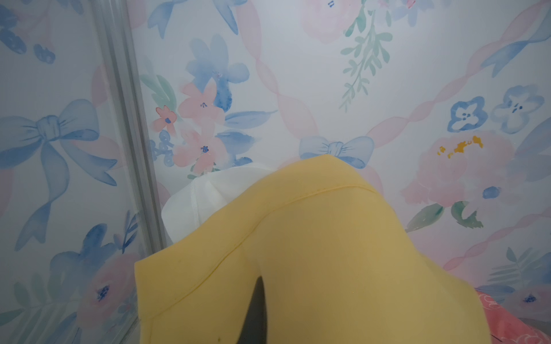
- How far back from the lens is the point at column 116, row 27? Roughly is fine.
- 32 centimeters.
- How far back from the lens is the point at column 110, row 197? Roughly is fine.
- 37 centimeters.
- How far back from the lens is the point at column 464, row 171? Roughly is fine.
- 37 centimeters.
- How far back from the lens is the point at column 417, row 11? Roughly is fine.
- 29 centimeters.
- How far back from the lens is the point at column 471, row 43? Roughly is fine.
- 30 centimeters.
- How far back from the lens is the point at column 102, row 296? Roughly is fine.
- 38 centimeters.
